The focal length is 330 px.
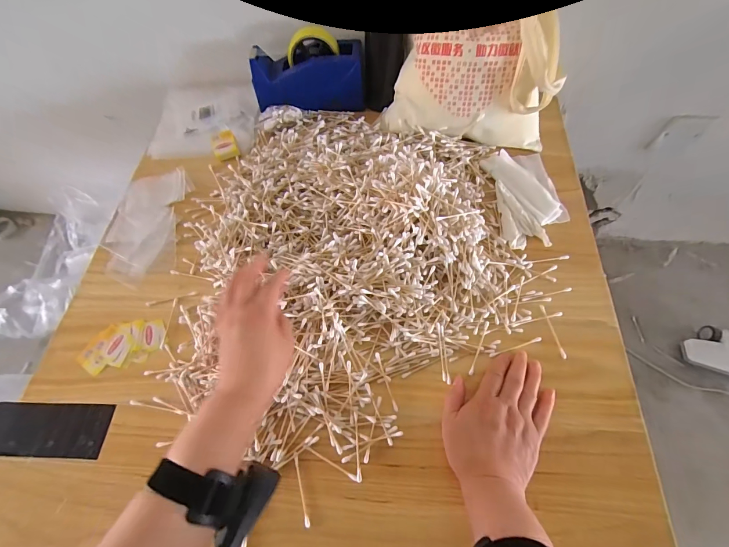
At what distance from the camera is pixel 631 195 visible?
89.4cm

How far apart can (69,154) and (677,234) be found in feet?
7.097

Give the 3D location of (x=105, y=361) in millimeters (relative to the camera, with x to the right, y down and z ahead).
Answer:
(-353, 120, 448)

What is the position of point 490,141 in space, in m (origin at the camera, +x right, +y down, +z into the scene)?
(0.211, -0.222, 0.553)

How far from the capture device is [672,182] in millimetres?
830

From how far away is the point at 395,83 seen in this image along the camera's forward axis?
0.582m

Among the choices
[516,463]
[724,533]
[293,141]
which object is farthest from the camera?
[724,533]

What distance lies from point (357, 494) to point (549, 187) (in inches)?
20.72

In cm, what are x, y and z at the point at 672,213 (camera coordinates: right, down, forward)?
(82.0, -16.0, 87.6)

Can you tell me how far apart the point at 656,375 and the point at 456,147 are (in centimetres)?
86.7

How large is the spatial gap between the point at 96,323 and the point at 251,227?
0.261 metres

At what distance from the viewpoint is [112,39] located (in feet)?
3.892

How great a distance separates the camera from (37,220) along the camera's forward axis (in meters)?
1.285

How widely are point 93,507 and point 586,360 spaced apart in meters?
0.620

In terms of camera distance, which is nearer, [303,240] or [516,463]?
[516,463]

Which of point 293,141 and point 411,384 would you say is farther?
point 293,141

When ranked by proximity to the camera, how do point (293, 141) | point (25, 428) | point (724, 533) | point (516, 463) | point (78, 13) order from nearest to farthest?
1. point (516, 463)
2. point (25, 428)
3. point (293, 141)
4. point (724, 533)
5. point (78, 13)

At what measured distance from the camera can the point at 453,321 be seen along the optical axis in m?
0.448

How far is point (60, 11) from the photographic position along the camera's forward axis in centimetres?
108.8

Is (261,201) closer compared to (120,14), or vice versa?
(261,201)

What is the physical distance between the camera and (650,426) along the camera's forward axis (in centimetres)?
86.5

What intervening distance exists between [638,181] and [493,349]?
718 millimetres

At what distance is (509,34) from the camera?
18.73 inches
